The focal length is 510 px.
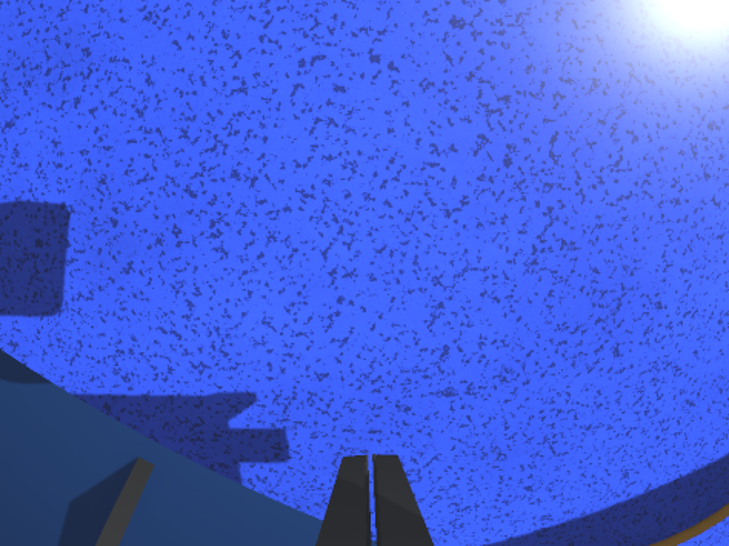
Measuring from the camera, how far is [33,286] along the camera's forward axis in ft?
0.535

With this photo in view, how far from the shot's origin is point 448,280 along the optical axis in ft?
0.536

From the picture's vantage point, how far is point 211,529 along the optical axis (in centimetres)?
140.7

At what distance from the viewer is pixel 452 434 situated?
0.609 feet

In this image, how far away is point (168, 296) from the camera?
0.541ft

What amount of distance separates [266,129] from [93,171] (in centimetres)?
6.0

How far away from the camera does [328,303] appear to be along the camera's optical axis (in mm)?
166

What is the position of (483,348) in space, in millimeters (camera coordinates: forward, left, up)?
(172, -41, -26)

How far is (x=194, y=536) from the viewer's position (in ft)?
4.660

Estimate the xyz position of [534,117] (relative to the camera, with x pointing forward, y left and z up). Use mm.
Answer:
(145, -51, 48)

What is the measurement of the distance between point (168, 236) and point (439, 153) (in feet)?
0.292

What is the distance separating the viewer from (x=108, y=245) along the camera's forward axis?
0.519 ft

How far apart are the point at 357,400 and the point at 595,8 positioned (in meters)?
0.154

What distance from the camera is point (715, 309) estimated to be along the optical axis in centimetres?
16.8

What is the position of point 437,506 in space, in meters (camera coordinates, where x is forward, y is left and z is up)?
(0.200, -0.031, -0.099)
